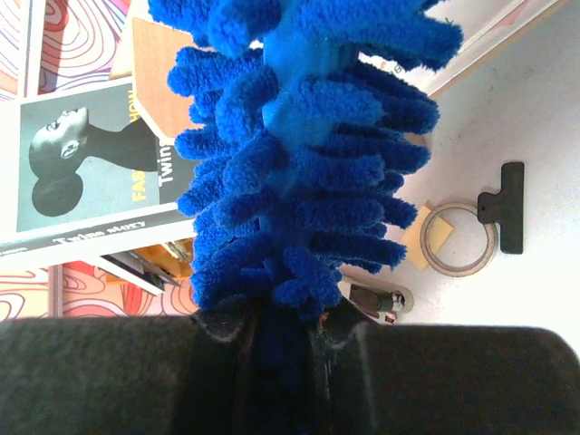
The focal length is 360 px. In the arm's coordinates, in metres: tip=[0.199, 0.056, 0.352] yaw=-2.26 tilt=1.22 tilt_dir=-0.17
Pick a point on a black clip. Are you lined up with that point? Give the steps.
Black clip: at (502, 208)
Where the gripper would land, going straight down: (567, 258)
Gap right in the image: about -0.053 m
Gap up in the image: about 0.053 m
Image right, in the arm's axes = (cos(yaw), sin(yaw)) = (cos(-2.26), sin(-2.26)) = (-0.636, -0.772)
Image up, in the arm's axes = (-sin(yaw), cos(yaw)) = (0.772, -0.636)
Move = gap right * image right + gap up * image up = -0.053 * (-0.636, -0.772) + 0.053 * (0.772, -0.636) = (0.075, 0.007) m
Goal = tip + move = (0.199, 0.056) + (0.075, 0.007) = (0.274, 0.063) m
Length of the move = sqrt(0.075^2 + 0.007^2) = 0.075 m
Lined up (within 0.02 m)? 0.075 >= 0.02, so no
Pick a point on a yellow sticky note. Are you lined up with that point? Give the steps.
Yellow sticky note: at (439, 231)
Where the gripper would land, going straight down: (567, 258)
Gap right in the image: about -0.133 m
Gap up in the image: about 0.031 m
Image right, in the arm's axes = (cos(yaw), sin(yaw)) = (cos(-2.26), sin(-2.26)) = (-0.636, -0.772)
Image up, in the arm's axes = (-sin(yaw), cos(yaw)) = (0.772, -0.636)
Move = gap right * image right + gap up * image up = -0.133 * (-0.636, -0.772) + 0.031 * (0.772, -0.636) = (0.109, 0.083) m
Goal = tip + move = (0.199, 0.056) + (0.109, 0.083) = (0.308, 0.139) m
Length of the move = sqrt(0.109^2 + 0.083^2) = 0.137 m
Lined up (within 0.02 m)? 0.137 >= 0.02, so no
